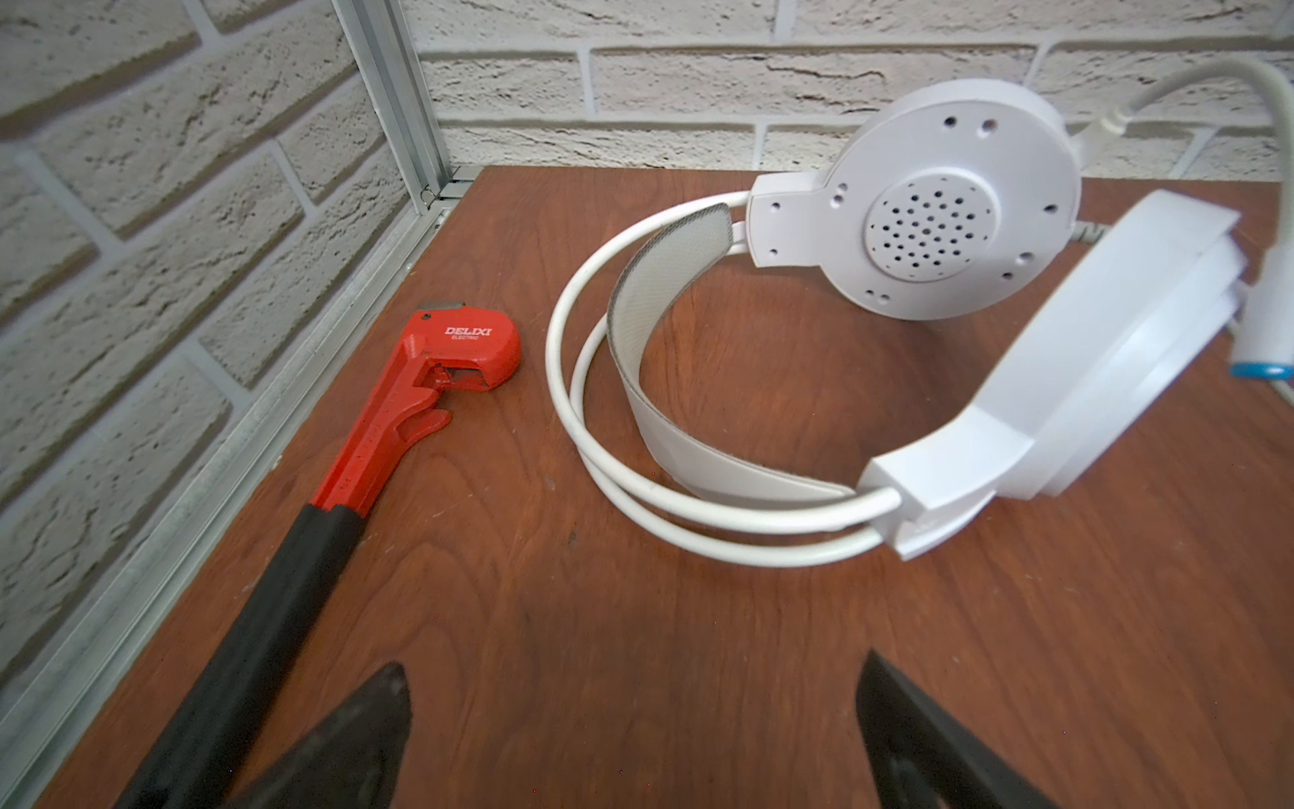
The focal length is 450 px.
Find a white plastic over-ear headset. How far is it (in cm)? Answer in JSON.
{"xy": [937, 214], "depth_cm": 19.8}
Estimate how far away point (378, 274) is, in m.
0.357
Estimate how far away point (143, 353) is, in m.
0.226
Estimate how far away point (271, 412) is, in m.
0.284
